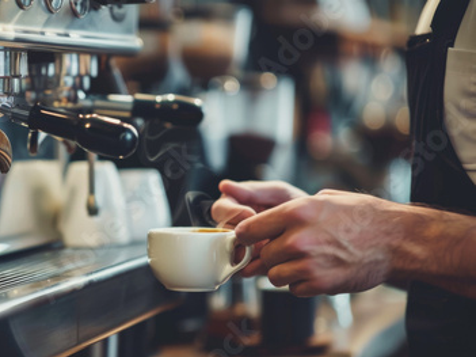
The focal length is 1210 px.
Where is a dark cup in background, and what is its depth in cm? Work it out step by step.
Position in the image: (285, 316)
Endpoints: (262, 278), (301, 345)
Size in pixels = sqrt((301 - 262)**2 + (345 - 278)**2) = 78 px
Actual size ~ 10.3 cm
Distance from the camera = focal length * actual size / size in pixels = 1210 * 10.3 / 78 = 159.8 cm
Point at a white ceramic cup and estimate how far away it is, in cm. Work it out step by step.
Position in the image: (194, 257)
Endpoints: (149, 255), (250, 259)
Size in pixels = sqrt((250 - 149)**2 + (259 - 255)**2) = 101 px
Actual size ~ 9.7 cm
Distance from the camera = focal length * actual size / size in pixels = 1210 * 9.7 / 101 = 116.2 cm
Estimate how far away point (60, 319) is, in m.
1.15
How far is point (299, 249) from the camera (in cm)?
113.7
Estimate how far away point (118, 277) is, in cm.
127.6
